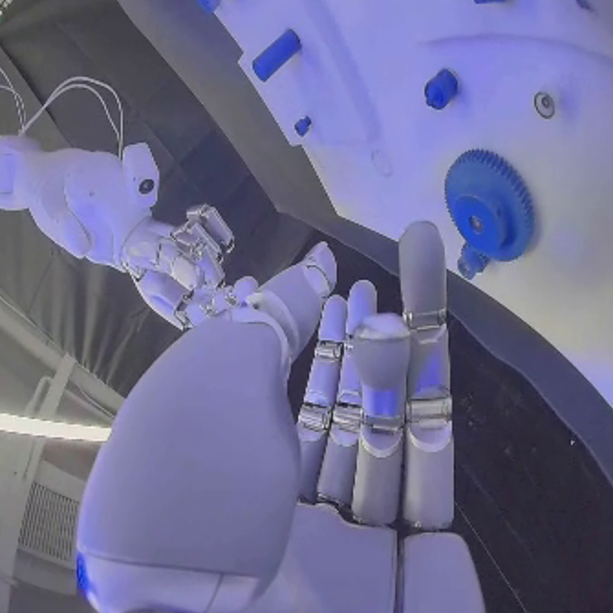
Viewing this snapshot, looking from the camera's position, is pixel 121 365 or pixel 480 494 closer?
pixel 480 494

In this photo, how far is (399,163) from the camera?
198mm

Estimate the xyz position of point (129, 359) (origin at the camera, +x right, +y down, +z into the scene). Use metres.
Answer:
(-0.950, 0.203, 1.104)

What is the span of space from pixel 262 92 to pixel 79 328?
4.303ft

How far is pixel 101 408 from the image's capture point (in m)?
2.007

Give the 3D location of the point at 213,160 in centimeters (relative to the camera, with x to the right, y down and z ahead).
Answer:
(-42.9, -58.6, 110.1)

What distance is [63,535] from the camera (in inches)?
32.06

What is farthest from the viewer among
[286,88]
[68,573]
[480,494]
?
[68,573]

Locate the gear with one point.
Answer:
(487, 198)

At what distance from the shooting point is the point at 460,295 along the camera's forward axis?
0.241 metres

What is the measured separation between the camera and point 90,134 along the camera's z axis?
2.529ft

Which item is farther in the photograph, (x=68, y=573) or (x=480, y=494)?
(x=68, y=573)

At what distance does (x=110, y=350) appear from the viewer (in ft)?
3.433

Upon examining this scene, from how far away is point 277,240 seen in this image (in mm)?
1248

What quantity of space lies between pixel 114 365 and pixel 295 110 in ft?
4.513

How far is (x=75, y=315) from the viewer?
2.977 ft

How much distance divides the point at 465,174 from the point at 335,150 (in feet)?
0.523

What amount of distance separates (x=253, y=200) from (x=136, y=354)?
89.2 cm
